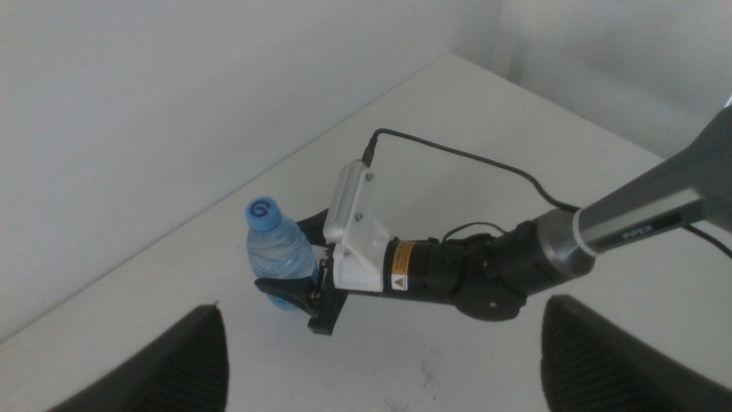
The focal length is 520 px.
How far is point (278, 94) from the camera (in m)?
0.678
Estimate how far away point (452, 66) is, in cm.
89.7
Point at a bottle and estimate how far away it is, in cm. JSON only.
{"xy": [278, 245], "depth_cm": 49.2}
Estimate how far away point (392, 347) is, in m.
0.573
